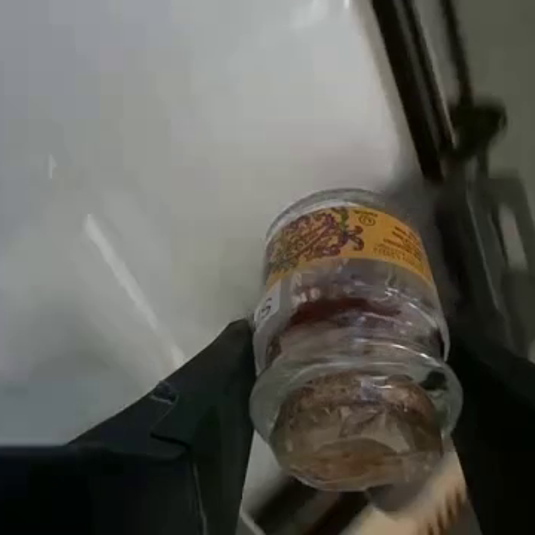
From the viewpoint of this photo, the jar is 7 cm away.
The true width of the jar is 4 cm.
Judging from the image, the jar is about 6 cm long.
